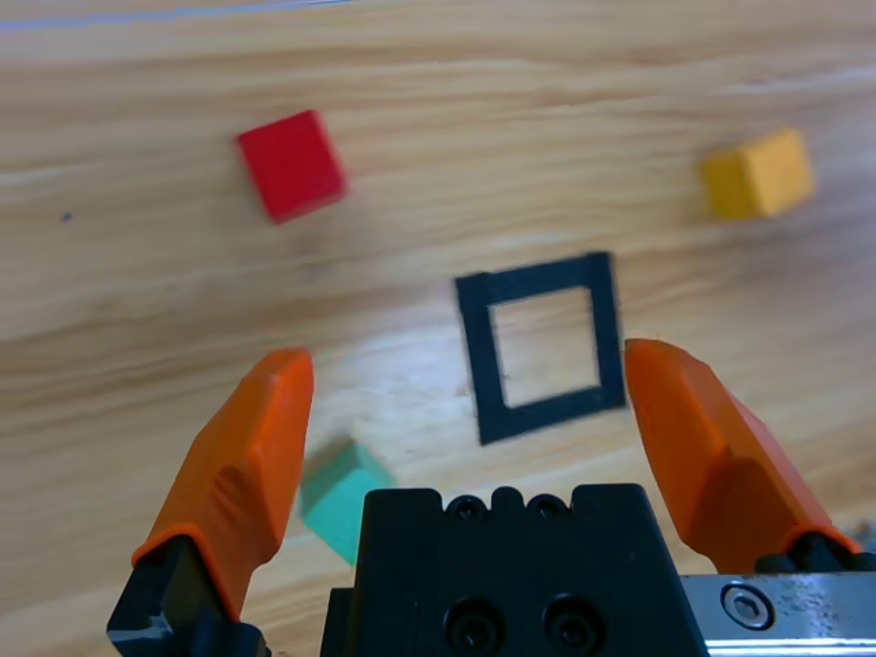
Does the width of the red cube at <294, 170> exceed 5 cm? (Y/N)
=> N
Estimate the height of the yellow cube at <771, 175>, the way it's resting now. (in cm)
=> It's 4.0 cm tall.
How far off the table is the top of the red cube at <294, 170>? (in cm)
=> It reaches 4.0 cm.
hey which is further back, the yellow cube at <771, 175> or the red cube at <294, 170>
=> The yellow cube is the farther one.
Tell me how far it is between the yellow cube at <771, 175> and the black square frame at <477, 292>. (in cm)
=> Straight line: 17.9 cm.
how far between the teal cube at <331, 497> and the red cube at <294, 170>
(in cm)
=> Looks like 15.9 cm.
